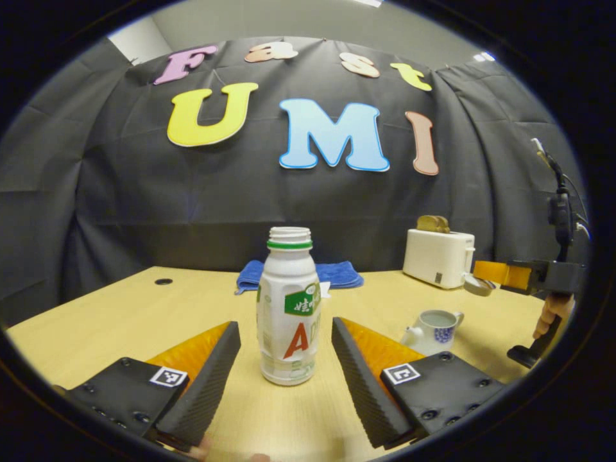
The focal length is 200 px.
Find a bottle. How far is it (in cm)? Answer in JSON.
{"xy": [290, 284], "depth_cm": 16.4}
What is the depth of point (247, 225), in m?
0.649
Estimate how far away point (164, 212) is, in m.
0.665
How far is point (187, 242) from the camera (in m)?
0.668
